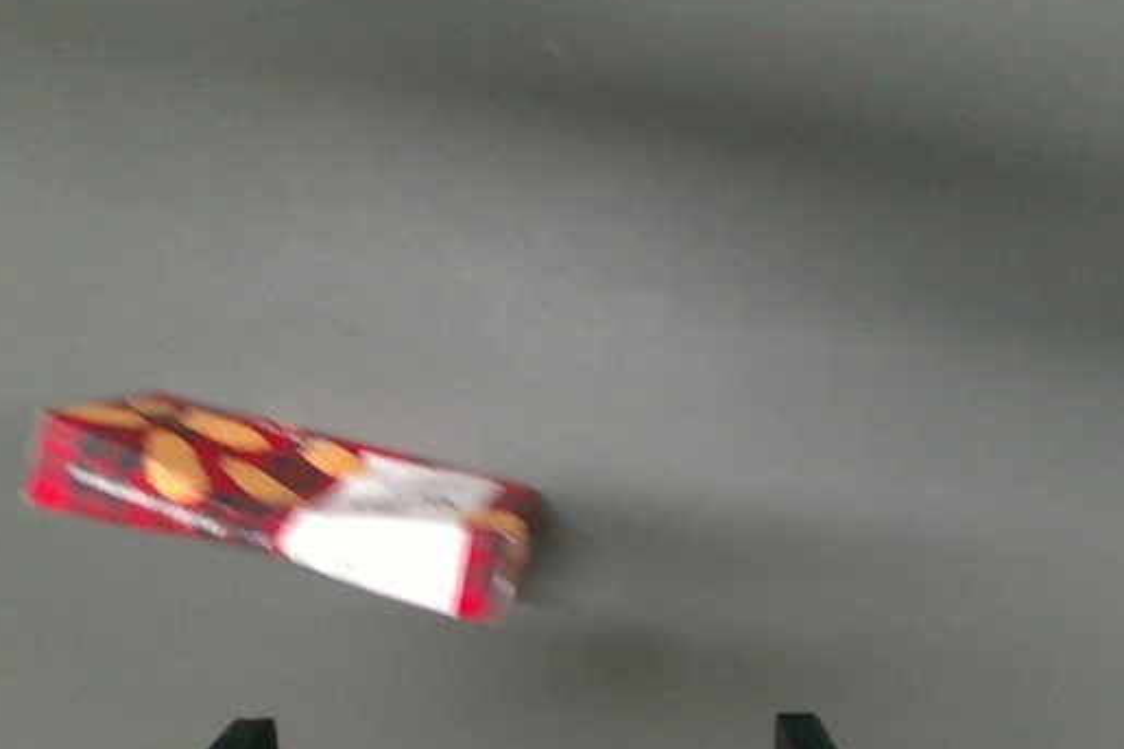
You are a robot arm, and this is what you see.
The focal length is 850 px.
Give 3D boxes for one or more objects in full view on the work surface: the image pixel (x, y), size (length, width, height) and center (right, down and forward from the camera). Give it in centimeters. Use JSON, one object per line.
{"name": "red snack box", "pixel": [409, 529], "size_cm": [21.3, 4.7, 10.8], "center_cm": [-12.0, 5.7, 40.9]}

